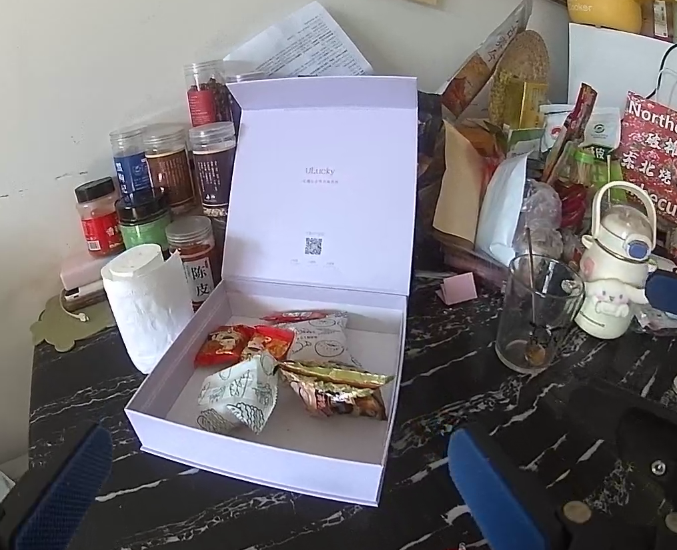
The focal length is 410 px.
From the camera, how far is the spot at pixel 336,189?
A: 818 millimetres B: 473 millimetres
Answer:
B
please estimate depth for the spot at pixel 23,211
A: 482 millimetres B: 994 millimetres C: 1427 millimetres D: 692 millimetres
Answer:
A
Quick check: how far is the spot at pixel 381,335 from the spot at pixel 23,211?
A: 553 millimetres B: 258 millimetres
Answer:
A
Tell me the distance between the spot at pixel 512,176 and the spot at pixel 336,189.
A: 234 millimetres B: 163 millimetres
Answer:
A
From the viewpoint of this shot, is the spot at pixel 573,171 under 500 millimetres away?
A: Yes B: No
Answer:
B
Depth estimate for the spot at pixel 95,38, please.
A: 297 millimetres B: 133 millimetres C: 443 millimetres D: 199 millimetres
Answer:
C
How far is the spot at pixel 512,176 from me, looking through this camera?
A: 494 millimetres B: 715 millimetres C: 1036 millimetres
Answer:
A
